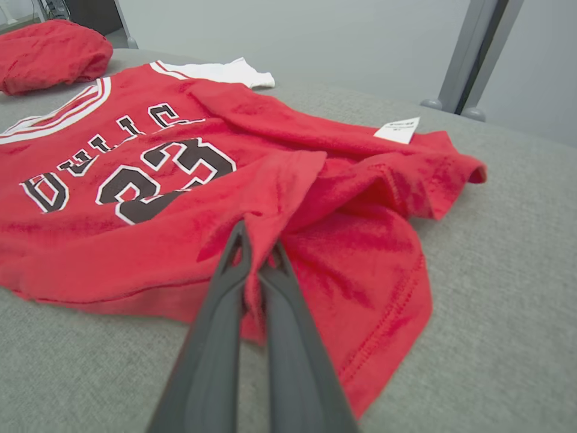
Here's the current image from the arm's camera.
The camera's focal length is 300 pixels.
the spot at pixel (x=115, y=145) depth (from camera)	23 cm
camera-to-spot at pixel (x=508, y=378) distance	13 cm
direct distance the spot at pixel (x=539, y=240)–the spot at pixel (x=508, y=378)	9 cm
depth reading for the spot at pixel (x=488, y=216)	19 cm
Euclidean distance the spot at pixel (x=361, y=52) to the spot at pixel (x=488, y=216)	48 cm
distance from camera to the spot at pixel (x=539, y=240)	18 cm
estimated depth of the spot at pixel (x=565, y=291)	16 cm
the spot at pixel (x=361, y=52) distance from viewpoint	56 cm
